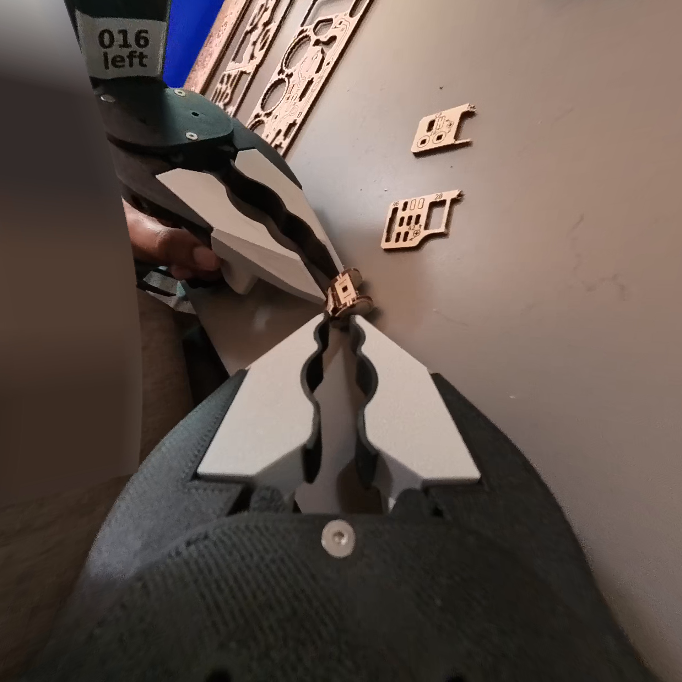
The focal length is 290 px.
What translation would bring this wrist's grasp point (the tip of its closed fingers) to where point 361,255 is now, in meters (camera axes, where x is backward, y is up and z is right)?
(-0.016, 0.036, 0.012)

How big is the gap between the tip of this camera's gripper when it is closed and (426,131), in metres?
0.113

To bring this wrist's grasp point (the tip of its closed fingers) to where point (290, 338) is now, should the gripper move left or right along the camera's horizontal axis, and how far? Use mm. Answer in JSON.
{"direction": "left", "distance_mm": 20}

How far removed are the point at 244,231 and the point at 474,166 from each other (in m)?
0.118

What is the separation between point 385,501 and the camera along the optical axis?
12.3 centimetres

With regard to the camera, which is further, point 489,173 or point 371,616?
point 489,173

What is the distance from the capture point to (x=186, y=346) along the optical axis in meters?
0.242

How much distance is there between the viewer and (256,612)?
42 mm

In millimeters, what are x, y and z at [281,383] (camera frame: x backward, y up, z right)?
(-88, -13, -18)

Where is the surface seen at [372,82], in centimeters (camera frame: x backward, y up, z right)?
(-19.9, 18.0, 2.2)

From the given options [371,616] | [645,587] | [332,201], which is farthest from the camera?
[332,201]

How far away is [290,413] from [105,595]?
4.6 cm

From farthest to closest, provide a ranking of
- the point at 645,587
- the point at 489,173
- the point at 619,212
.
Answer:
the point at 489,173 → the point at 619,212 → the point at 645,587

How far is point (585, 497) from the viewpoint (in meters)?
0.091

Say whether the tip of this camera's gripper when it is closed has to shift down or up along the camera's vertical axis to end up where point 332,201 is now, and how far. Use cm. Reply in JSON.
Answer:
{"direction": "up", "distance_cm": 8.0}

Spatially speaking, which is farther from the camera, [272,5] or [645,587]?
[272,5]

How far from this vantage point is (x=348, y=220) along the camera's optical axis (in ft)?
0.594

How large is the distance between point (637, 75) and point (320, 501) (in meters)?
0.225

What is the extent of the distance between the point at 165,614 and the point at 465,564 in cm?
4.6

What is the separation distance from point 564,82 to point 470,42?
0.068 meters

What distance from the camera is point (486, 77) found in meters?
0.148

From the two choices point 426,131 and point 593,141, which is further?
point 426,131

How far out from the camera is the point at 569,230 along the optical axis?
0.364ft

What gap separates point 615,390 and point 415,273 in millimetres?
89

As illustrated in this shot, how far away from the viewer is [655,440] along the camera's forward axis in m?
0.085

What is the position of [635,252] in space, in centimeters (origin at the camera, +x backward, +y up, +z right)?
(-9.8, 3.0, 10.1)

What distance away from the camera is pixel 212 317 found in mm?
247
